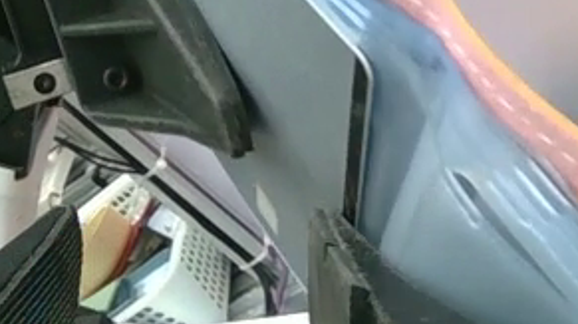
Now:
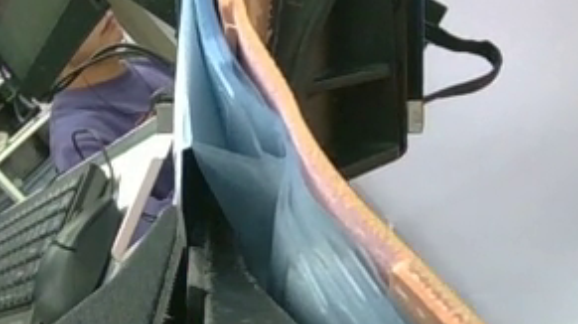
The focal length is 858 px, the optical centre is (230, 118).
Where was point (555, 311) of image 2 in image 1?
hidden
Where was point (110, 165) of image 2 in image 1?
out of view
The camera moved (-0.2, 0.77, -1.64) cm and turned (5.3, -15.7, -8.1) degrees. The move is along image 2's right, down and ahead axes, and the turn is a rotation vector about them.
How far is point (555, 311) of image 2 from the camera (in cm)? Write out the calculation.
Match in image 1: hidden, so can't triangulate
Depth by eye ≈ 75.7 cm
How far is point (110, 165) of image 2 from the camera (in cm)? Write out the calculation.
Match in image 1: out of view, so can't triangulate
Depth by eye ≈ 68.9 cm
